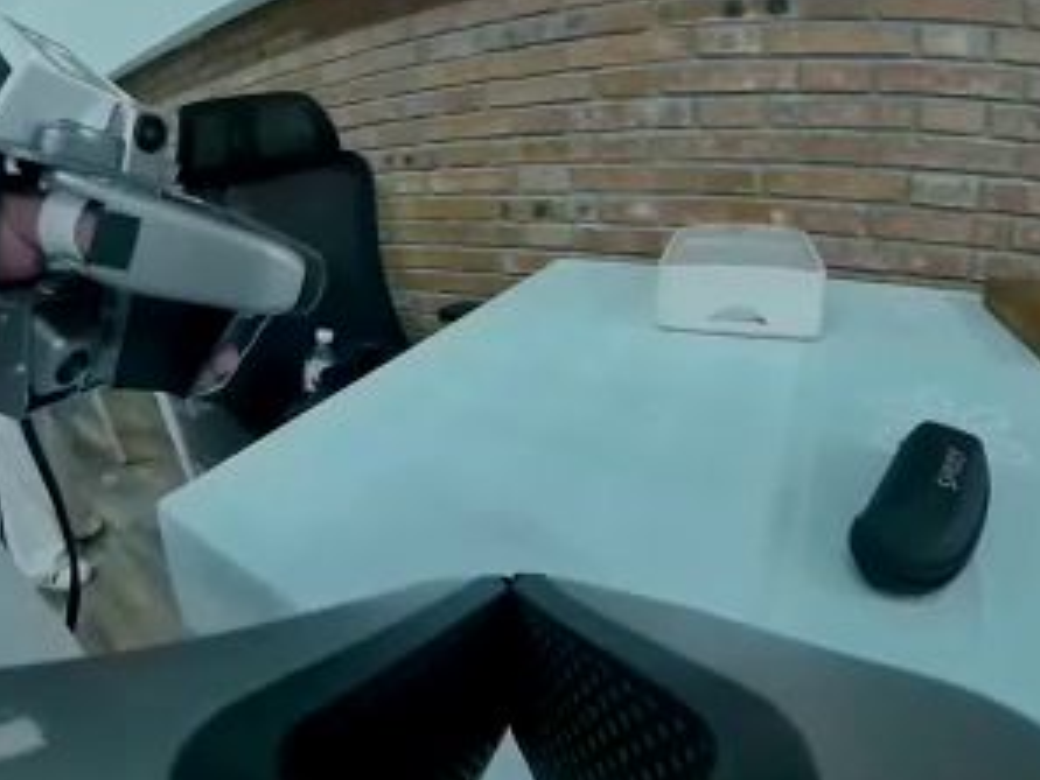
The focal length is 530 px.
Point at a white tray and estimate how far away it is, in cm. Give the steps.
Location: (747, 281)
Endpoints: (659, 273), (823, 285)
Span in pixels = √((823 − 659)² + (285 − 273)²) = 164 px
True span ≈ 19.8 cm
Distance = focal length × true span ÷ span in pixels = 530 × 19.8 ÷ 164 = 64.0 cm
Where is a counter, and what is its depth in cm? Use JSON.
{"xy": [555, 466], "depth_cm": 41.9}
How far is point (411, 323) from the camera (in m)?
1.367
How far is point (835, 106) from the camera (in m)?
0.747
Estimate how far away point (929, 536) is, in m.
0.240
